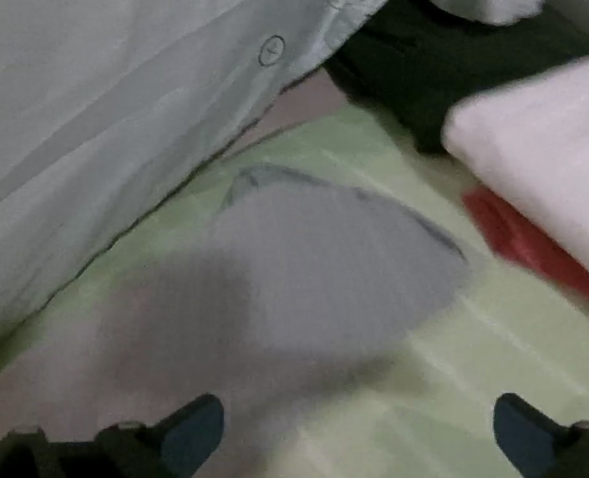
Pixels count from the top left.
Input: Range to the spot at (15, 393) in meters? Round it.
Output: 0.32 metres
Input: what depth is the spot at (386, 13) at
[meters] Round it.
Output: 0.40 metres
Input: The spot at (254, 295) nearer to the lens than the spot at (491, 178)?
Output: Nope
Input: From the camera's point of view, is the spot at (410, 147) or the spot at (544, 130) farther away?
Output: The spot at (410, 147)
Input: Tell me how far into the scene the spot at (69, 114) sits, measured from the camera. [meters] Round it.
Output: 0.27 metres
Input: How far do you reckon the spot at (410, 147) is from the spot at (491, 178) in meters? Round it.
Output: 0.14 metres
